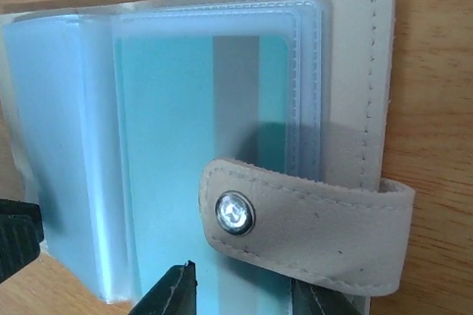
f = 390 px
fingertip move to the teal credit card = Left by 1.1 cm, up by 4.1 cm, forward by 2.1 cm
